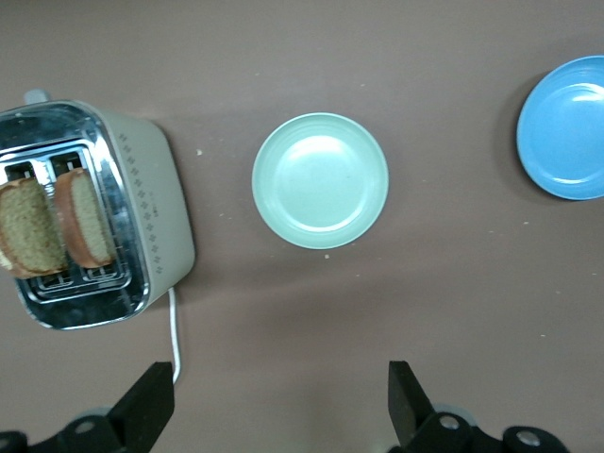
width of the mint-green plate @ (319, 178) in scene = 20.0 centimetres
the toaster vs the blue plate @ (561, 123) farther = the blue plate
